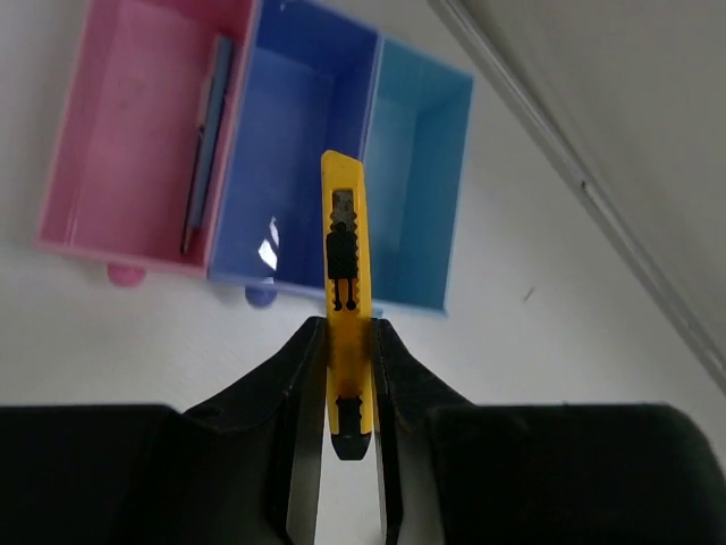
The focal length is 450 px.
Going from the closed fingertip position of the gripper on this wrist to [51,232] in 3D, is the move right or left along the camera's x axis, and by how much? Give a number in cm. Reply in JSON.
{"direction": "left", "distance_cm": 14.7}

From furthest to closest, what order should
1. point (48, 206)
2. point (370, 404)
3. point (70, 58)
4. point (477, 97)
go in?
point (477, 97), point (70, 58), point (48, 206), point (370, 404)

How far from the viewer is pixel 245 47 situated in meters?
0.234

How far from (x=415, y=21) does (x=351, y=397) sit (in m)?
0.352

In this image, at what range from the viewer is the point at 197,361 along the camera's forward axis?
289mm

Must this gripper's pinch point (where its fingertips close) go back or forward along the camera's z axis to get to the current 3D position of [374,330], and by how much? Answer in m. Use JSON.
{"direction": "back", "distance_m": 0.023}

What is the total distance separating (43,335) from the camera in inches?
9.95

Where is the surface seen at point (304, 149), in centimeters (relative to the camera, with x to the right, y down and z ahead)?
(-4.4, -9.3, 31.8)

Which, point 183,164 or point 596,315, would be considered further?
point 596,315

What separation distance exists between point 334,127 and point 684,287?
18.26 inches

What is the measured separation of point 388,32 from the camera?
1.172 feet

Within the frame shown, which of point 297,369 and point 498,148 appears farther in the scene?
point 498,148

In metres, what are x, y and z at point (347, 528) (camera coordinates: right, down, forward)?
(-0.014, 0.187, 0.331)

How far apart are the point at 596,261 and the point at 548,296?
0.080 metres

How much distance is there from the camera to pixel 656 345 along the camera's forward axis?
0.503 m

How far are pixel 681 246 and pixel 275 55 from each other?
1.487ft

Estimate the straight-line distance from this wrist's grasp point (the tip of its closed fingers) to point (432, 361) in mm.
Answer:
233

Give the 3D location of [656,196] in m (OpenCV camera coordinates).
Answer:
(0.294, -0.083, 0.445)

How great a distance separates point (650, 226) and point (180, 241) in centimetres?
47.2

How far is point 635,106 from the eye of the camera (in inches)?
15.13

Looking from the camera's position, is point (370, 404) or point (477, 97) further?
point (477, 97)

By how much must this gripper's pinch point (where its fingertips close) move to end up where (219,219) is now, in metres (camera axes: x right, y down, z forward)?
(-0.070, -0.047, 0.078)

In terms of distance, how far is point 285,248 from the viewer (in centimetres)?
31.1

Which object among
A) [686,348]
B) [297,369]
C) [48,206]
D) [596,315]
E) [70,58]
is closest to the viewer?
[297,369]

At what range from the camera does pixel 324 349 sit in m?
0.122

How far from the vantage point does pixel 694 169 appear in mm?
394

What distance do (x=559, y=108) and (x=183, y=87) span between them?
0.352 m
